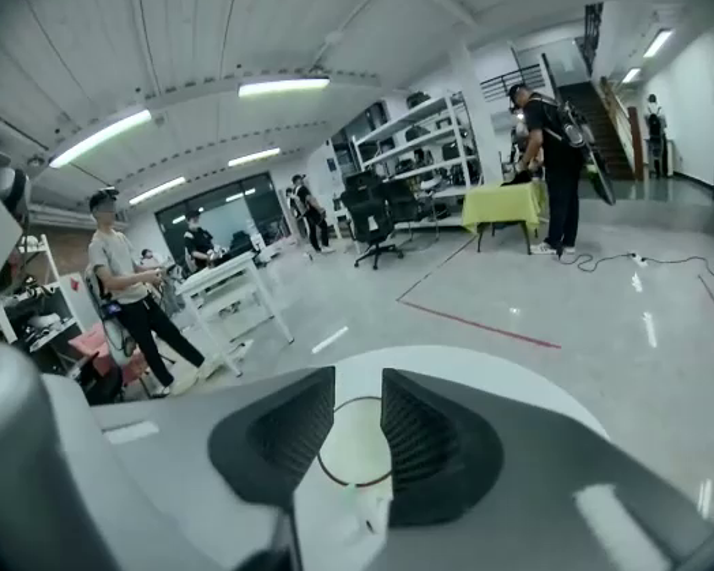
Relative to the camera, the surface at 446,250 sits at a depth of 2.25m.
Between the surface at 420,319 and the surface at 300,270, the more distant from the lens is the surface at 300,270.
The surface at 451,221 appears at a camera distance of 2.63m.
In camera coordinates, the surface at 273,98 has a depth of 2.45m.
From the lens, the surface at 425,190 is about 2.67m away.
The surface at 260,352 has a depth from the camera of 1.63m.
